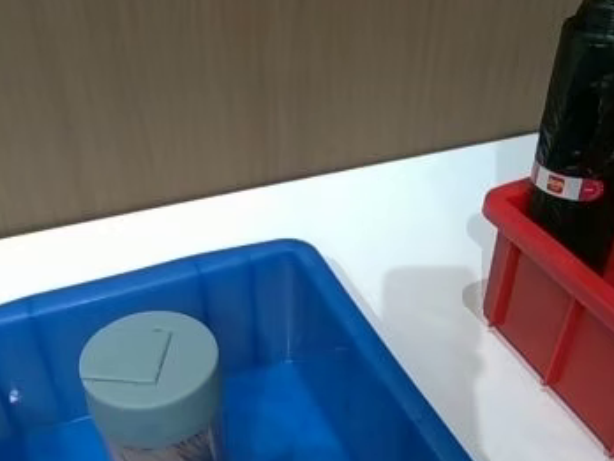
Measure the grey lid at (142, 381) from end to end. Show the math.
Real span: about 4.4 cm
Edges: (87, 395), (217, 363)
Span in pixels = sqrt((217 - 87)^2 + (395 - 363)^2) = 134 px
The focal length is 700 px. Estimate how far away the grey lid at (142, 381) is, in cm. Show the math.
Depth = focal length * real span / span in pixels = 700 * 4.4 / 134 = 23.0 cm
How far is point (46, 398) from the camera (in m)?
0.31
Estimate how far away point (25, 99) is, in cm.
41.6
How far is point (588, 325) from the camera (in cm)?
29.6
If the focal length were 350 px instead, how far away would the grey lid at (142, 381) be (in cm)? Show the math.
Depth = focal length * real span / span in pixels = 350 * 4.4 / 134 = 11.5 cm
